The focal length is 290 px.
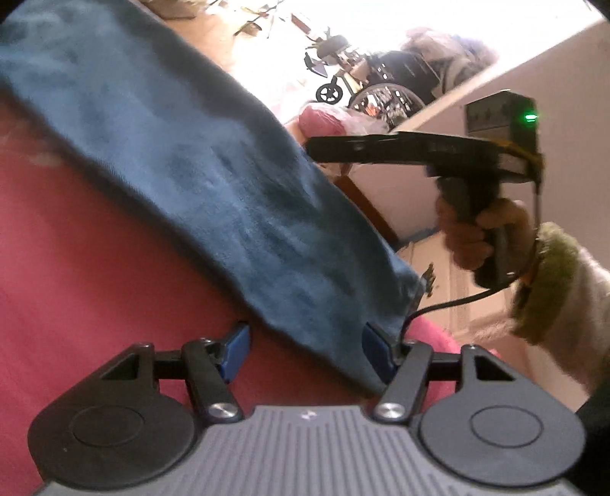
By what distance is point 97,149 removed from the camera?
11.6 cm

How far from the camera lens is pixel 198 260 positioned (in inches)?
5.96

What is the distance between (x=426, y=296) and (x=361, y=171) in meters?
0.620

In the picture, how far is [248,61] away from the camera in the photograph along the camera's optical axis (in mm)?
1243

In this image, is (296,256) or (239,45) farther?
(239,45)

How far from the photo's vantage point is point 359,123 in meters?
1.242

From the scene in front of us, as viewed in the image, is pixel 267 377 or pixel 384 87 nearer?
pixel 267 377

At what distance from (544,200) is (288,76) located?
1.501 metres

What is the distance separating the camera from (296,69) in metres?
1.560

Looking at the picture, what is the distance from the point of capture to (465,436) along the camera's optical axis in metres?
0.047

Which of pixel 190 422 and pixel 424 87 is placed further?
pixel 424 87

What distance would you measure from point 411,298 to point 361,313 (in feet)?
0.270

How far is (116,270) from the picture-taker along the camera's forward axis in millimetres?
117

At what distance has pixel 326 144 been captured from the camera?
0.208m

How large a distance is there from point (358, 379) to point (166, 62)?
0.289m

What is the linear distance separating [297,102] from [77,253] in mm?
1556

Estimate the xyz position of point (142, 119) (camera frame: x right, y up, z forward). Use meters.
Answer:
(-0.104, 0.090, 0.142)

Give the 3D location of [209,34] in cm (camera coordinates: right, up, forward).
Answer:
(-52.6, 121.2, 109.8)

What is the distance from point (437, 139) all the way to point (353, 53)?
1571 mm

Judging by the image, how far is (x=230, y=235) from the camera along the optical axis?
0.529 feet

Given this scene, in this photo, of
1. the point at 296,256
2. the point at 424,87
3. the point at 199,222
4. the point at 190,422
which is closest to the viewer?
the point at 190,422

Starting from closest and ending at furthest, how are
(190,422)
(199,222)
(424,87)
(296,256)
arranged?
(190,422)
(199,222)
(296,256)
(424,87)

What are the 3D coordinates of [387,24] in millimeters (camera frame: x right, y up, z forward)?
(672, 2024, 1746)
